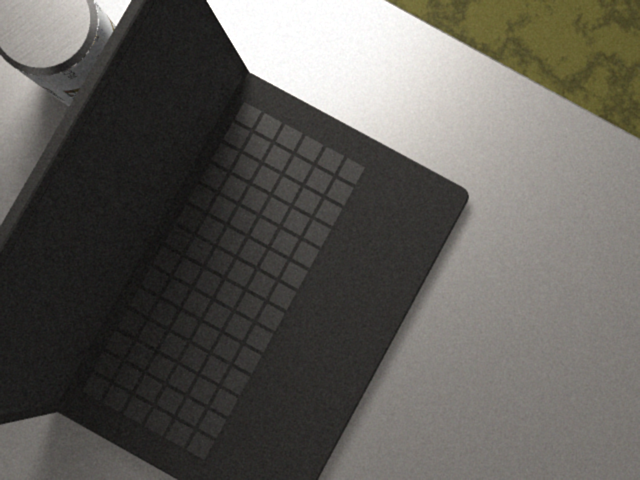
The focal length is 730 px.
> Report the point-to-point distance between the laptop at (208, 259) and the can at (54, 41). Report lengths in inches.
approx. 7.7 inches
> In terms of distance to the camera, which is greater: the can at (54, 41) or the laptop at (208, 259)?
the laptop
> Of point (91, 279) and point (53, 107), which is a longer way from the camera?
point (53, 107)
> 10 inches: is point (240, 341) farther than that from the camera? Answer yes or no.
yes
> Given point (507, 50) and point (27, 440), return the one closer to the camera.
point (27, 440)
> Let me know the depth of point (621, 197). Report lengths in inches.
approx. 23.4 inches
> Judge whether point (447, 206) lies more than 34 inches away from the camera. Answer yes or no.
no
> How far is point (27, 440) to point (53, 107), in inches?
approx. 10.7 inches
